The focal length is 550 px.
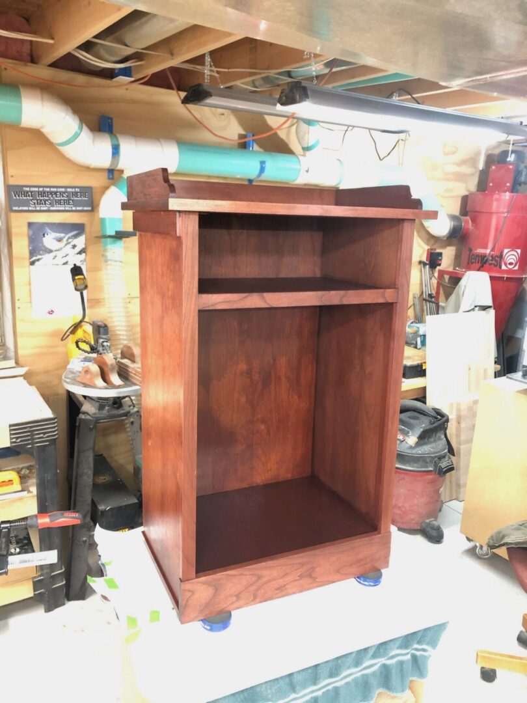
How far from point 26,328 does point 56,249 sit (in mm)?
392

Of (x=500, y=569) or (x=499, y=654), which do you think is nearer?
(x=499, y=654)

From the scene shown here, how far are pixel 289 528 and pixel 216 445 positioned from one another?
0.82 ft

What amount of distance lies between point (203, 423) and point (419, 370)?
2.28 m

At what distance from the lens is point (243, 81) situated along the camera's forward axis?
2617mm

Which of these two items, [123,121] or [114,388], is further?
[123,121]

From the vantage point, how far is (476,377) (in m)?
3.40

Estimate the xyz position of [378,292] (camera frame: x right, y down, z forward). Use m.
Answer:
(0.21, -0.11, 1.03)

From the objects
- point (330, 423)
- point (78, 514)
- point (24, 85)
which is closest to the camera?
point (330, 423)

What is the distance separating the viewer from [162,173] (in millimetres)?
875

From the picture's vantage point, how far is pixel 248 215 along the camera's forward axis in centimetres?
121

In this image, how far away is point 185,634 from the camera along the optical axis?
0.97 metres

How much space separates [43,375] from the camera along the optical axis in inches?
104

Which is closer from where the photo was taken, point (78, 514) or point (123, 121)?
point (78, 514)

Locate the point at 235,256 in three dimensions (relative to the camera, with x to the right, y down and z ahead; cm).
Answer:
(-6, -21, 120)

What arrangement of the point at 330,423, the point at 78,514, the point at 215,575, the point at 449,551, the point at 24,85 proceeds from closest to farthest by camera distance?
1. the point at 215,575
2. the point at 330,423
3. the point at 78,514
4. the point at 24,85
5. the point at 449,551

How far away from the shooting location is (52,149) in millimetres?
2475

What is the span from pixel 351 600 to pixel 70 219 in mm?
2146

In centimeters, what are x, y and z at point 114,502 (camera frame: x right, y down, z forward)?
(-63, 64, 234)

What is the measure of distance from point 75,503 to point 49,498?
0.18m

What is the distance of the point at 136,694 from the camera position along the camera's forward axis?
40.0 inches

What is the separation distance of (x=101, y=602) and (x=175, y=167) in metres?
2.00

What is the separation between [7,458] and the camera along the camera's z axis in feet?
7.50
